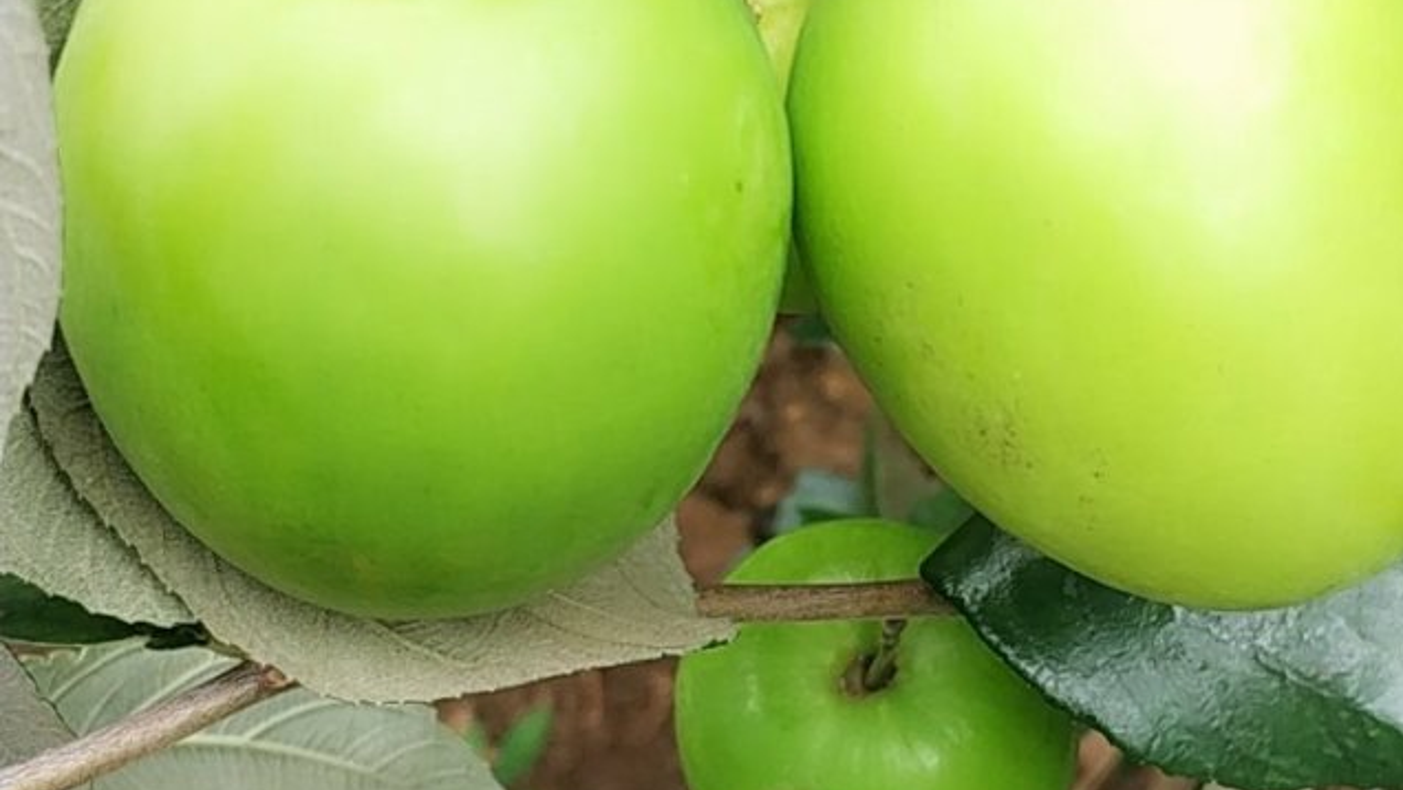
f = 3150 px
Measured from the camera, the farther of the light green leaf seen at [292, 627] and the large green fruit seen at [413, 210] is the light green leaf.
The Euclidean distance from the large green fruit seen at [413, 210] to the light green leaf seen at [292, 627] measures 4.5cm.
